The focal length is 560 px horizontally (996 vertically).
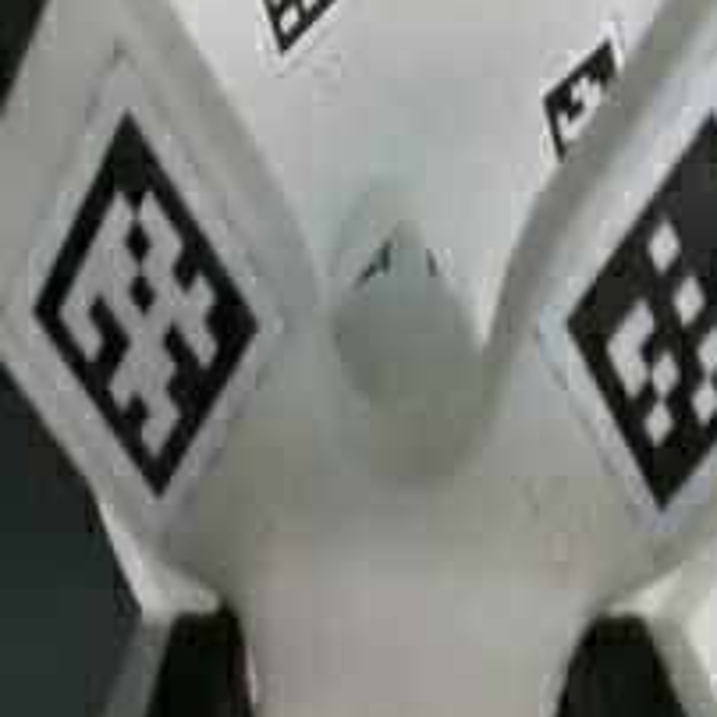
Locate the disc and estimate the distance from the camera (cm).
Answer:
(417, 55), 15.9 cm

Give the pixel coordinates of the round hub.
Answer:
[406,314]

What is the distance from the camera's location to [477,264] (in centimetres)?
17.0

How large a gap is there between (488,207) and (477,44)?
0.087 ft

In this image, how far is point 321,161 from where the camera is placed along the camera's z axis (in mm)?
166

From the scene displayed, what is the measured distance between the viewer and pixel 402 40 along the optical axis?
0.158 metres

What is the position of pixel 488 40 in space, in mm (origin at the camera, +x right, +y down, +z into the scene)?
(37, -50, 157)

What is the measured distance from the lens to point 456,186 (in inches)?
6.53

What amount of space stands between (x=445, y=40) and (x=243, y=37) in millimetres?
57

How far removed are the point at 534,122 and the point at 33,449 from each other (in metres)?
0.173

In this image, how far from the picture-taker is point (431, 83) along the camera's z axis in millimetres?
160

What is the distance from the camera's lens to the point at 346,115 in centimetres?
16.3

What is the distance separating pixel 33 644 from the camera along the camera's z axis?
0.210m

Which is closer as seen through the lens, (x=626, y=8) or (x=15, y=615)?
(x=626, y=8)

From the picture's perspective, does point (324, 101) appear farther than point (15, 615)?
No

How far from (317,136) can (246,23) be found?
0.026m

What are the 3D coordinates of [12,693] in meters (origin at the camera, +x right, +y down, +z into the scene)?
(-0.130, 0.071, 0.214)

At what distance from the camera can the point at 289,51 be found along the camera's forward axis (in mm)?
160
